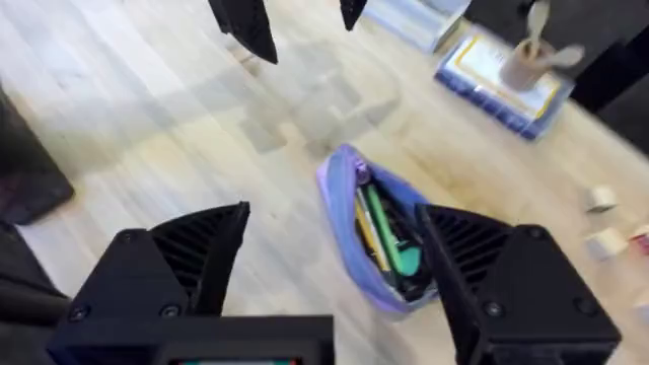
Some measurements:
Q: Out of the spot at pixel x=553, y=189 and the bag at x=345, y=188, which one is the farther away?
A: the spot at pixel x=553, y=189
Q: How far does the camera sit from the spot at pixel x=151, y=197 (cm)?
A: 47 centimeters
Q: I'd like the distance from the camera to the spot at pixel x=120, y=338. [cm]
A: 10 centimeters
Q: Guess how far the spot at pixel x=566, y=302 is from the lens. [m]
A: 0.11 meters
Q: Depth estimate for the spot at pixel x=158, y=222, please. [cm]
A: 46 centimeters
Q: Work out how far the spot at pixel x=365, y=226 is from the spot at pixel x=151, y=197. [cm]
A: 27 centimeters
